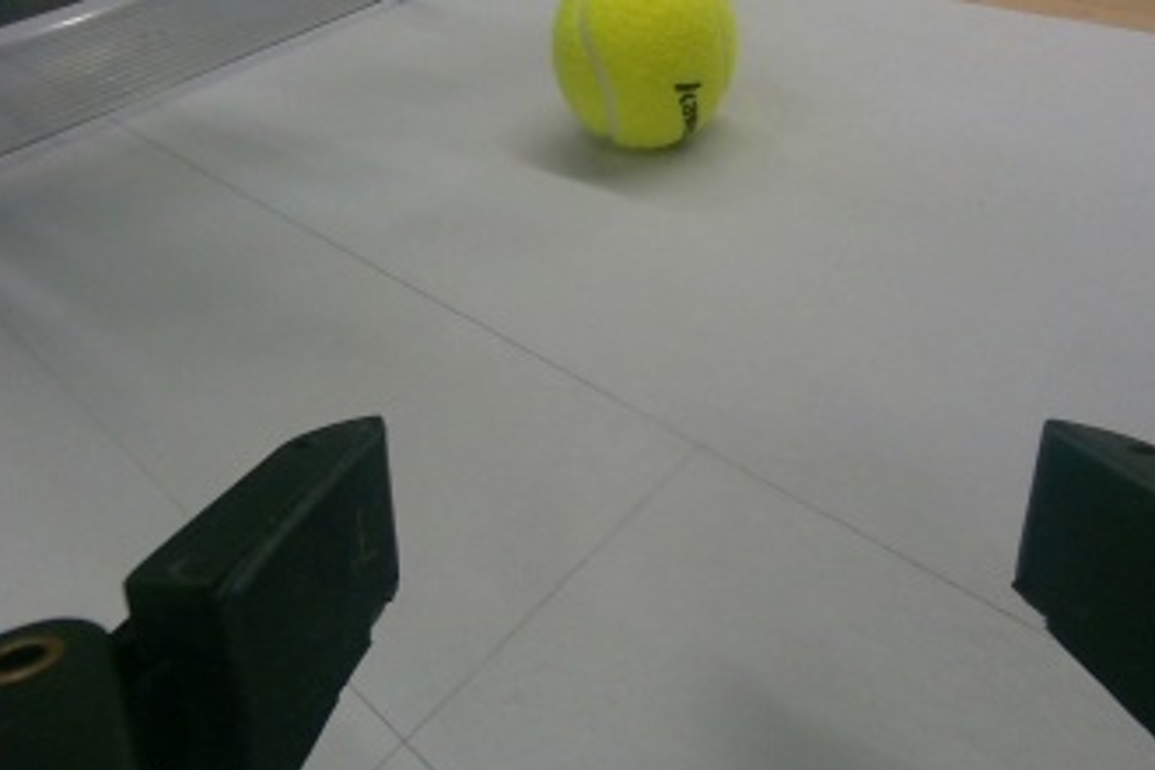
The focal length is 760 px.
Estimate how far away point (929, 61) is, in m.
0.33
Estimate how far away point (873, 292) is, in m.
0.22
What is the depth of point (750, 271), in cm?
23.6
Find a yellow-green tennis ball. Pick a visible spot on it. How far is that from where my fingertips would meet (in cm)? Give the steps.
Where the fingertips would meet: pixel (695, 463), depth ≈ 11.2 cm
Yellow-green tennis ball: pixel (645, 50), depth ≈ 24.8 cm
Forward = object depth − fingertip depth = 24.8 − 11.2 = 13.6 cm
Right of the fingertips ≈ -0.6 cm
Down from the fingertips ≈ -12.7 cm
Total distance = √(forward² + right² + down²) = √(13.6² + (-0.6)² + (-12.7)²) = 18.6 cm
